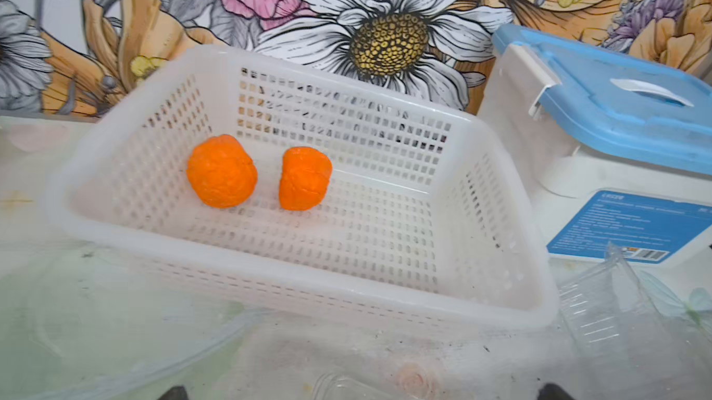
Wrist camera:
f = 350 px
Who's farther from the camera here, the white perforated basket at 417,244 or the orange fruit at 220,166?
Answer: The white perforated basket.
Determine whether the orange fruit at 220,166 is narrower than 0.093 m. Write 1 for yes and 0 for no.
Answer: 1
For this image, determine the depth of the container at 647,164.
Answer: About 0.32 m.
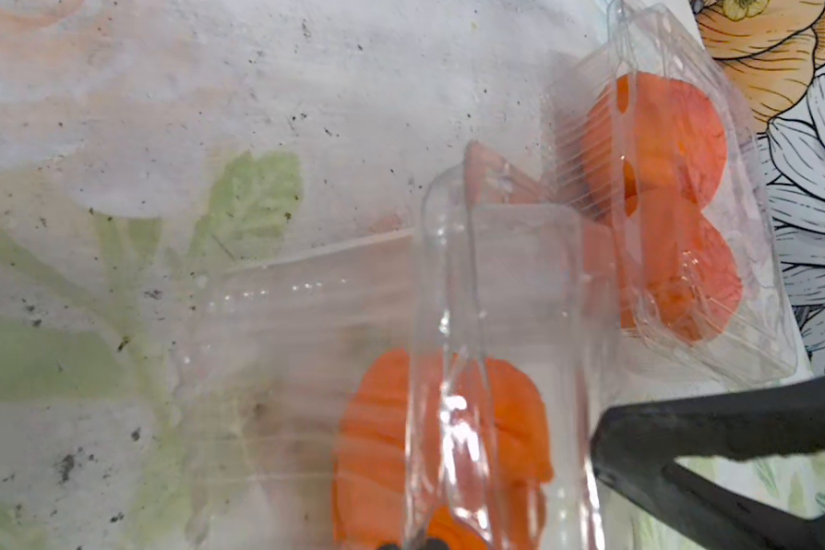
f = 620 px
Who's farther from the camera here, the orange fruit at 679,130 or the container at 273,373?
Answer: The orange fruit.
